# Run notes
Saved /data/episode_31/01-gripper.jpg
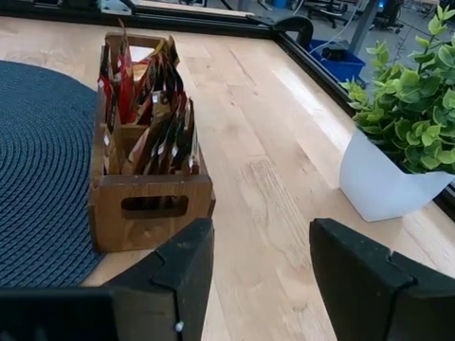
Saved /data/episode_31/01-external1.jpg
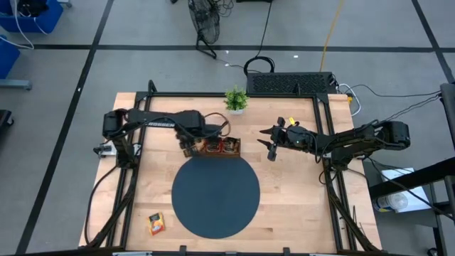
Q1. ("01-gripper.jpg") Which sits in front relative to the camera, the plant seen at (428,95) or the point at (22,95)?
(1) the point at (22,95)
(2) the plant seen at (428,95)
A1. 2

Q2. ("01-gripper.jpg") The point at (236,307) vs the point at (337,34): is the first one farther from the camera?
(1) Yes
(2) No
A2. 2

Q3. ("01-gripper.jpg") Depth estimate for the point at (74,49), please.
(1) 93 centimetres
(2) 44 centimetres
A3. 2

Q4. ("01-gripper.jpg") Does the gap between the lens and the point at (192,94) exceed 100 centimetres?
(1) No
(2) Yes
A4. 1

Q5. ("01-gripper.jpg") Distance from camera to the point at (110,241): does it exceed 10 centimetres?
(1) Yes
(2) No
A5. 1

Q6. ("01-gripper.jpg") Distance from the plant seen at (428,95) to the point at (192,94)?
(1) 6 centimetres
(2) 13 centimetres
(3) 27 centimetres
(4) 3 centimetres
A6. 3

